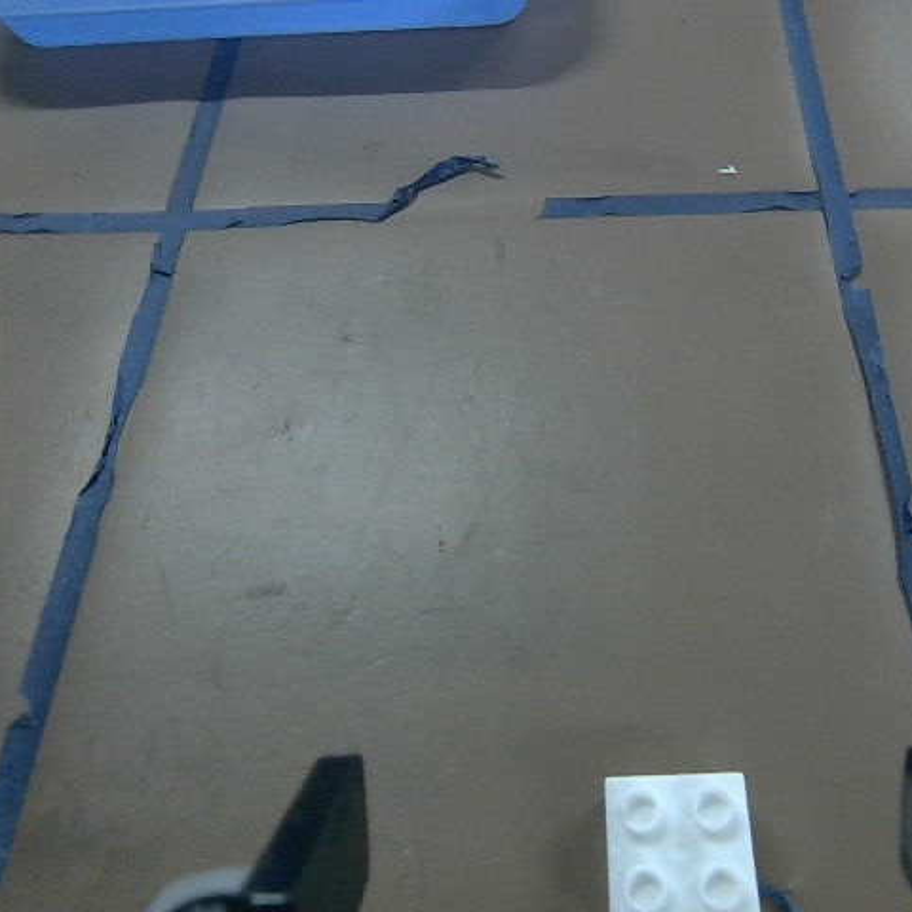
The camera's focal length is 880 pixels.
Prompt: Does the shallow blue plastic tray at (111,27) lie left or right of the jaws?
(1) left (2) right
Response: 1

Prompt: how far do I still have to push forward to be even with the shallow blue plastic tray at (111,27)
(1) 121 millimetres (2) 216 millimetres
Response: 2

